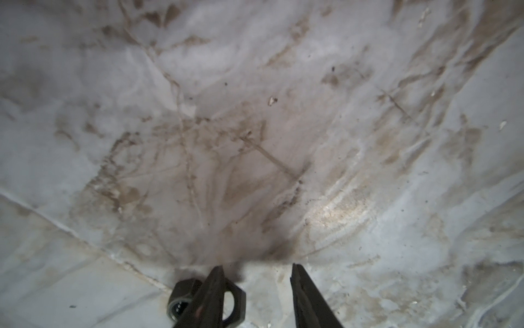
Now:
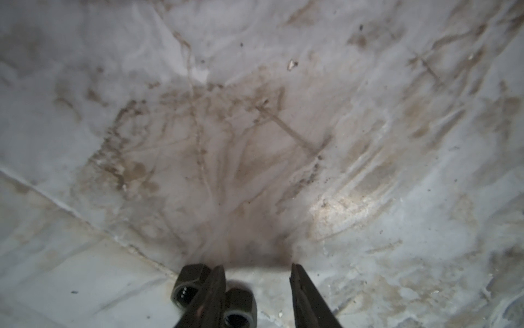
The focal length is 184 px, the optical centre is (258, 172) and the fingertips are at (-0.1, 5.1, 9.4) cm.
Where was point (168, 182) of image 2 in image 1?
[161, 205]
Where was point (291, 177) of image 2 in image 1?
[275, 199]
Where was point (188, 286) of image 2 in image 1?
[181, 300]
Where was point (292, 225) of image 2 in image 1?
[277, 243]
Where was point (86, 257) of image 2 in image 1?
[84, 273]
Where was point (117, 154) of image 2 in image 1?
[113, 180]
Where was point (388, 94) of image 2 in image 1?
[360, 126]
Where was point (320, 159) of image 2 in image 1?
[301, 183]
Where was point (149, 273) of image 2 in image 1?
[144, 288]
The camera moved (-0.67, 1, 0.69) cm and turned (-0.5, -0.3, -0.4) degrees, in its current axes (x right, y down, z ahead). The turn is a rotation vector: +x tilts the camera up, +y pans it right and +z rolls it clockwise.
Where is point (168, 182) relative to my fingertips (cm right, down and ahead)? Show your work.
Match in image 1: (161, 205)
Lens distortion: small, but non-square pixels can throw off triangulation
Estimated depth ≈ 8.8 cm
Right of the camera = (x - centre x) · depth / focal length = (168 - 258) · 8.8 / 184 = -4.3 cm
Down from the camera = (y - centre y) · depth / focal length = (182 - 172) · 8.8 / 184 = 0.5 cm
Offset = (right, down, depth) - fingertips = (-4.3, 0.5, 8.8) - (-0.1, 5.1, 9.4) = (-4.2, -4.6, -0.6) cm
Between the fingers? no
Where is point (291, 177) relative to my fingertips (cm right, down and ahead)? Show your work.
Match in image 1: (275, 199)
Lens distortion: small
With the camera's turn undone = (275, 199) rotated by (0.5, 0.3, 0.4) degrees = (276, 197)
Parallax in y = 197 - 177 = 20 px
Pixels from centre = 197 - 172 = 25 px
Depth = (focal length · move down - pixels from centre · move ahead) / parallax = (184 · 1 - 25 · 0.69) / 20 = (184 - 17.25) / 20 = 166.75 / 20 = 8.3 cm
Right of the camera = (x - centre x) · depth / focal length = (291 - 258) · 8.3 / 184 = 1.5 cm
Down from the camera = (y - centre y) · depth / focal length = (177 - 172) · 8.3 / 184 = 0.2 cm
Offset = (right, down, depth) - fingertips = (1.5, 0.2, 8.3) - (-0.1, 5.1, 9.4) = (1.6, -4.9, -1.1) cm
Between the fingers? no
